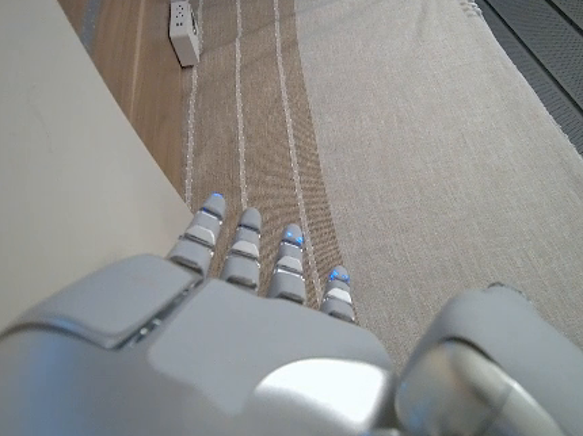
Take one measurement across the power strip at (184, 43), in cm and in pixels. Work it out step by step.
True size ≈ 15.3 cm
Edge pixels: (179, 2), (187, 67)
Size in pixels = √((187 − 179)² + (67 − 2)²) = 65 px
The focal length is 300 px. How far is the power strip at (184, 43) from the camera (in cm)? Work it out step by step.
Distance from the camera = focal length × true size / size in pixels = 300 × 15.3 / 65 = 70.6 cm
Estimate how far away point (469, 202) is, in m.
0.584
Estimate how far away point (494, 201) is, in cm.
58.5
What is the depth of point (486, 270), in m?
0.524
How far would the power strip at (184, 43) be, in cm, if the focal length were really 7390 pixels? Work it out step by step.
Distance from the camera = focal length × true size / size in pixels = 7390 × 15.3 / 65 = 1739.5 cm
